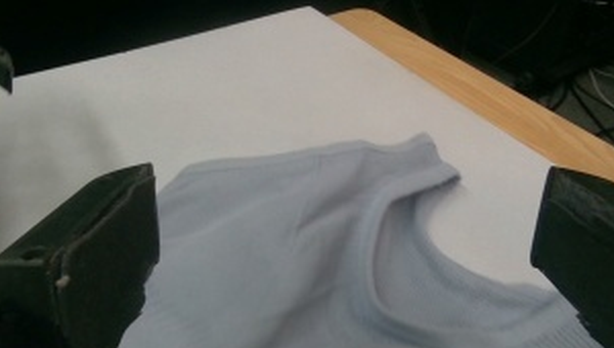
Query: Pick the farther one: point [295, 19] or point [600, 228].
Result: Point [295, 19]
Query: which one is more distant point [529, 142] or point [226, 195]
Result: Point [529, 142]
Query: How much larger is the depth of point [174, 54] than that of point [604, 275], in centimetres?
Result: 42.5 centimeters
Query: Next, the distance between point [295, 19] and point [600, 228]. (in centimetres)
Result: 54.4 centimeters
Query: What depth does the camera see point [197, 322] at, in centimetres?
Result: 23.5 centimeters
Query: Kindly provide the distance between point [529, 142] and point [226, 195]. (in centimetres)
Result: 30.2 centimeters
